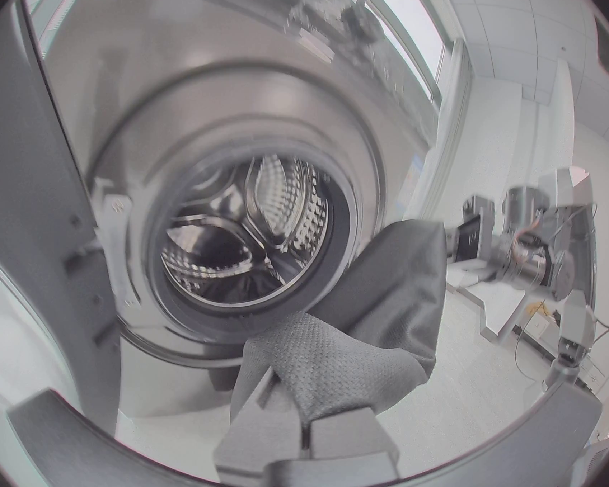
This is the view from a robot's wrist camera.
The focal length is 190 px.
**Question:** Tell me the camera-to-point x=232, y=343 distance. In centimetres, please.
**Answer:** The camera is 28.1 cm from point x=232, y=343.

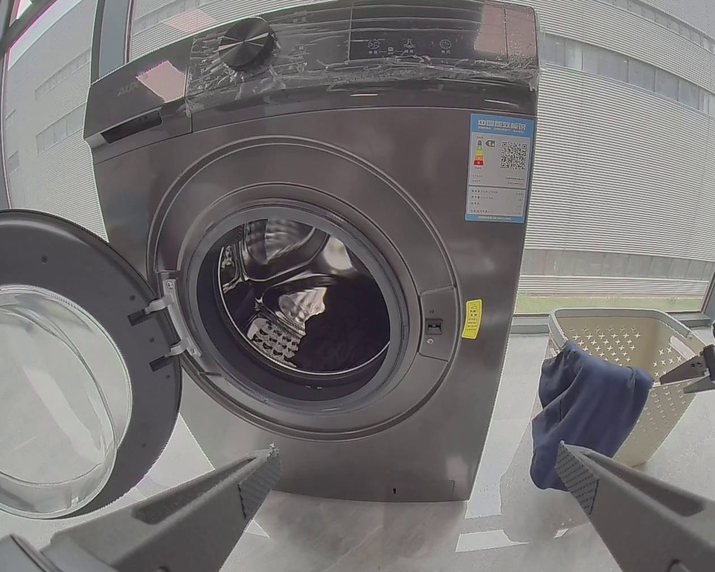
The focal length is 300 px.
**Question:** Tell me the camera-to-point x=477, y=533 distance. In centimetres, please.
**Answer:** The camera is 44.9 cm from point x=477, y=533.

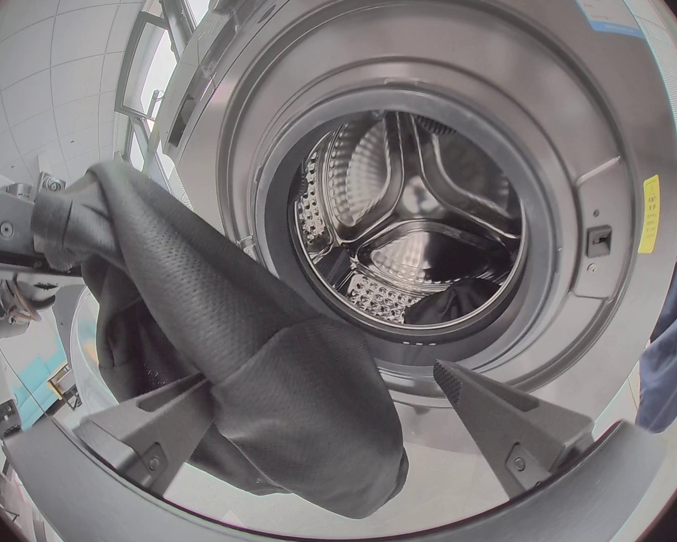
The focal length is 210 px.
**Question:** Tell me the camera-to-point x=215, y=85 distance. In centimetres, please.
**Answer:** The camera is 15.1 cm from point x=215, y=85.

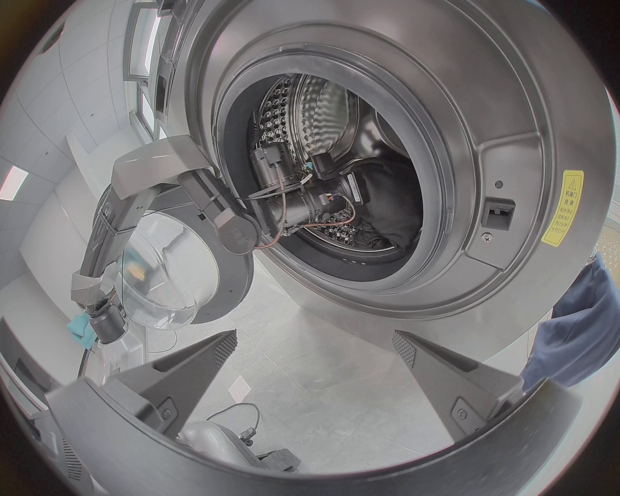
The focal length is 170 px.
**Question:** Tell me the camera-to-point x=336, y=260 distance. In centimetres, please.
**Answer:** The camera is 33.4 cm from point x=336, y=260.

